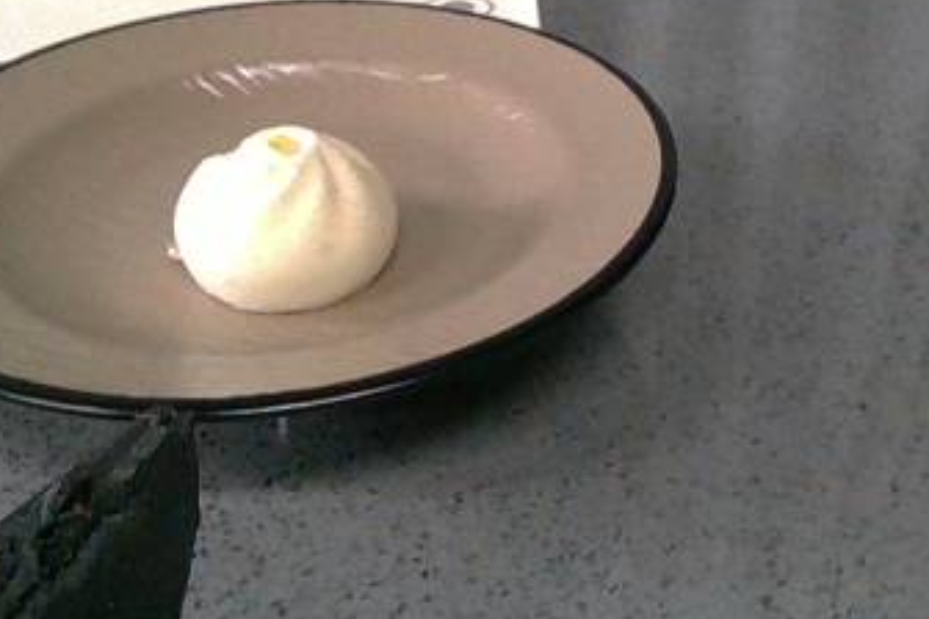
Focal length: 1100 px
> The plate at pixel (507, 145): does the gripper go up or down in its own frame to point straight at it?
down
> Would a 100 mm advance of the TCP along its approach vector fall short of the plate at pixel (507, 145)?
yes
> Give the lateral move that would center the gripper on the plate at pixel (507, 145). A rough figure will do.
0.02 m left
